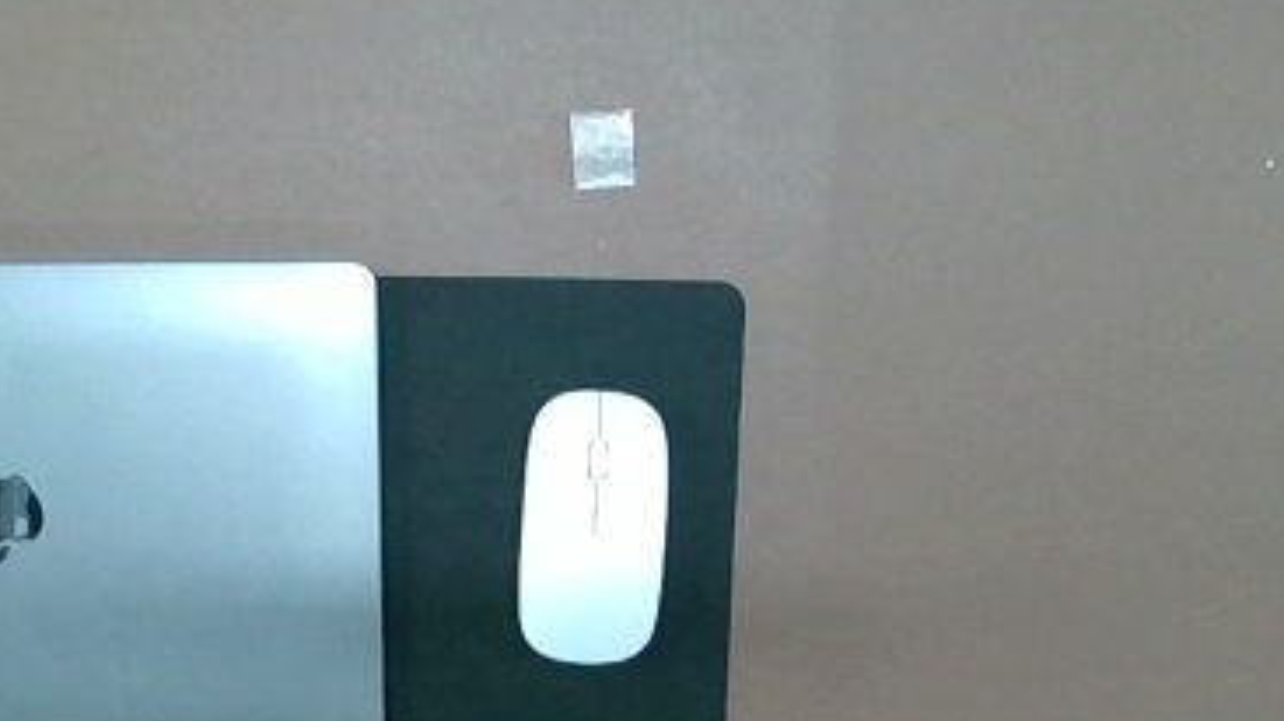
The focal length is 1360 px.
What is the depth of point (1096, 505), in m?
0.56
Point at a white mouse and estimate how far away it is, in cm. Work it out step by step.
Position in the image: (593, 509)
Endpoints: (585, 664), (602, 392)
Apparent span = √((602 - 585)² + (664 - 392)²) = 273 px
Real span ≈ 11.4 cm
Depth = focal length · real span / apparent span = 1360 · 11.4 / 273 = 56.8 cm
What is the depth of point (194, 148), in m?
0.54
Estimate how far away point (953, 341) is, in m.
0.55
